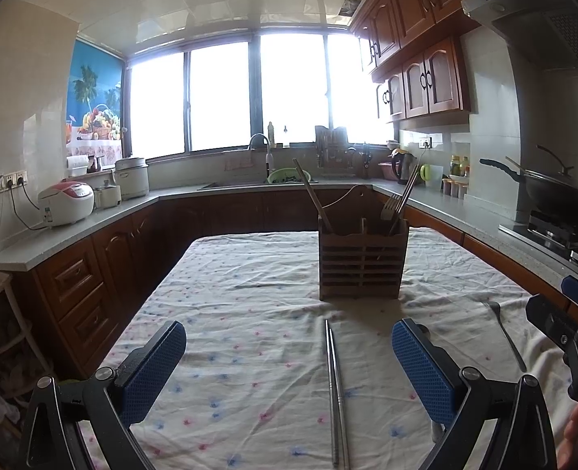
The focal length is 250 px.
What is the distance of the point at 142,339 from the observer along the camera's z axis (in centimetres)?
30.6

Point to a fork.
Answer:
(506, 336)

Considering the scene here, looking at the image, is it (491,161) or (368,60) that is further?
(368,60)

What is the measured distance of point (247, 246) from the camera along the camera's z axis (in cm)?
66.7

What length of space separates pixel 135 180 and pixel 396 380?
1865mm

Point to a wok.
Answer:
[559, 193]

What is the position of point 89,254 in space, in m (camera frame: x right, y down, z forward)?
(-0.870, 0.070, 0.845)

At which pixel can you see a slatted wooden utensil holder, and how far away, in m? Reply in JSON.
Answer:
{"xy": [362, 258], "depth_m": 0.387}

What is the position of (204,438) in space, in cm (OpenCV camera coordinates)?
(-8.0, 19.2, 17.1)

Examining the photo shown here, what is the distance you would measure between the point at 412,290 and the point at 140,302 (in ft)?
4.603

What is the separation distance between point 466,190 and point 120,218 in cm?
179.9

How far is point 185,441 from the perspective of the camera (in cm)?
16.3

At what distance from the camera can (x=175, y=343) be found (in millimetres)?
92

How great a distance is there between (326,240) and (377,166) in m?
1.797

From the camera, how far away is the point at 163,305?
39.7 centimetres

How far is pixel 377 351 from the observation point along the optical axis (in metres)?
0.285

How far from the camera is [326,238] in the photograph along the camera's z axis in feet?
1.261

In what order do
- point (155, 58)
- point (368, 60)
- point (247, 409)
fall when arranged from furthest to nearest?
point (155, 58), point (368, 60), point (247, 409)

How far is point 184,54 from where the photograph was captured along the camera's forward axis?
1.840m
